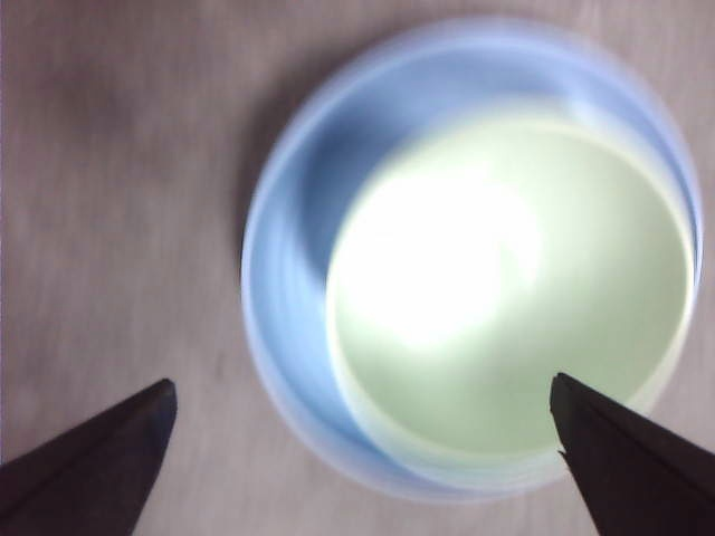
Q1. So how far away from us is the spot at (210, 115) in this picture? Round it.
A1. 21 cm

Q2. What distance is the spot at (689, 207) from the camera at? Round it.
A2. 24 cm

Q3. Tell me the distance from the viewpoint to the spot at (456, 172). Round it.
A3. 21 cm

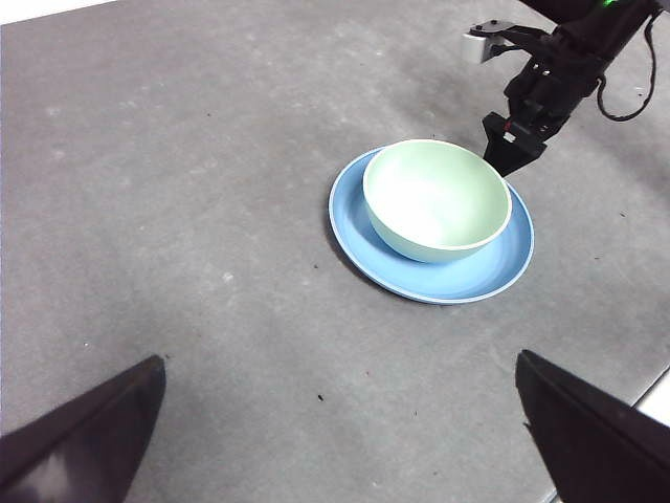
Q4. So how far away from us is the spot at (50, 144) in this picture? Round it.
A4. 50 cm

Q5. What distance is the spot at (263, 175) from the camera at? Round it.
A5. 51 cm

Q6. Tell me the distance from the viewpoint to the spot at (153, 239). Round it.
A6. 44 cm

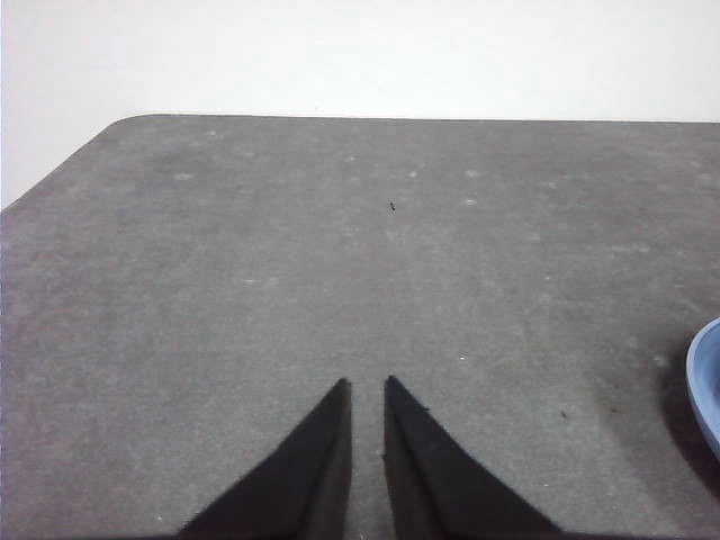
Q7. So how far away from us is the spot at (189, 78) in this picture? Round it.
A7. 70 cm

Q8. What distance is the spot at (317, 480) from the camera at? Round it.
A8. 8 cm

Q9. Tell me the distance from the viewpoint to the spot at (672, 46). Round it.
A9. 69 cm

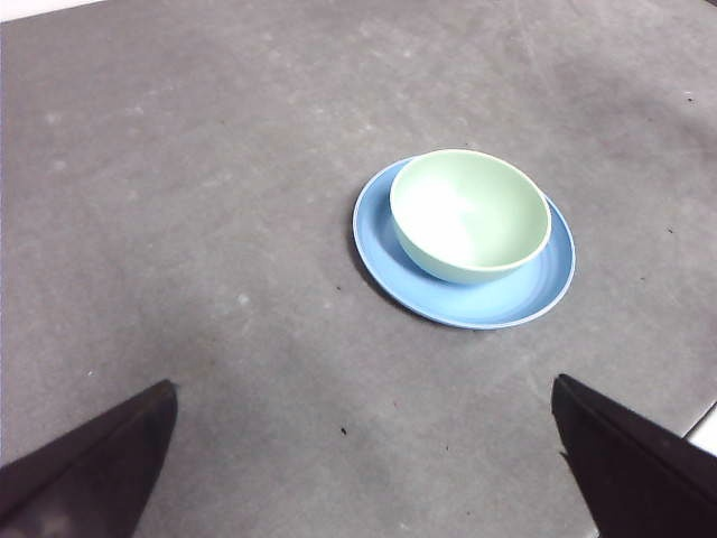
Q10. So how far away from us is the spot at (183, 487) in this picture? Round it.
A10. 33 cm

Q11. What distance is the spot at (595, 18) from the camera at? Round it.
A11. 77 cm

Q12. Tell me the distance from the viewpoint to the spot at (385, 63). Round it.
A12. 65 cm

